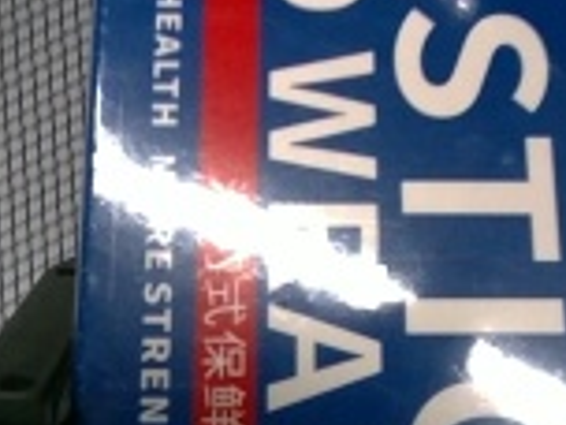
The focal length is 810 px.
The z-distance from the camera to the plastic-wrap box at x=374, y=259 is 0.063 m.
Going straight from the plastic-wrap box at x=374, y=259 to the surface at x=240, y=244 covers 0.011 m.
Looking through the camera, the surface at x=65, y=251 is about 0.182 m away.
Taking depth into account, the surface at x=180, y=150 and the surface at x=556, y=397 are 0.035 m apart.
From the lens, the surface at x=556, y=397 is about 0.061 m away.
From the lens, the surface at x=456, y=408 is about 0.060 m away.
